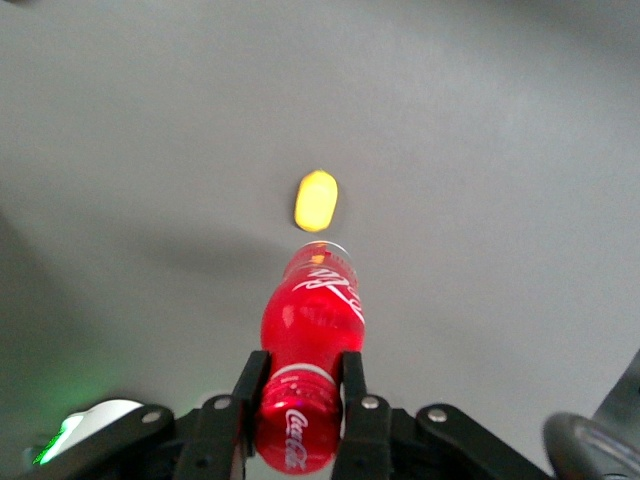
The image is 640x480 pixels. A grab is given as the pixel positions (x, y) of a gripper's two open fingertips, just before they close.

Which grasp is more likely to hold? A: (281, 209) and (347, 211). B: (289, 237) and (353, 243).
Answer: A

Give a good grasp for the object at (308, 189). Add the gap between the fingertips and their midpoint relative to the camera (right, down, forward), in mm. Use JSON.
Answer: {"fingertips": [[290, 195], [341, 207]], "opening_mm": 70, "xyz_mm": [-12, -53, 519]}

